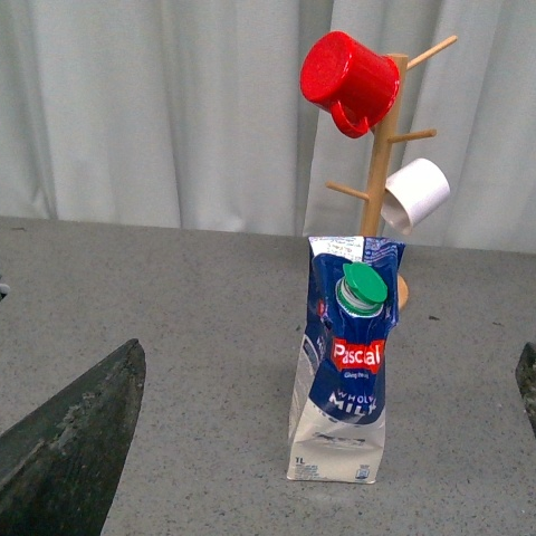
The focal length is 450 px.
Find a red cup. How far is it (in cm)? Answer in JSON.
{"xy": [347, 69], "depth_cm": 38.8}
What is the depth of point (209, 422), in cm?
41.3
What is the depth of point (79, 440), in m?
0.073
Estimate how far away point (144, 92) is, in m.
0.607
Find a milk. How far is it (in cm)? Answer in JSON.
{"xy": [341, 390], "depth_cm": 27.7}
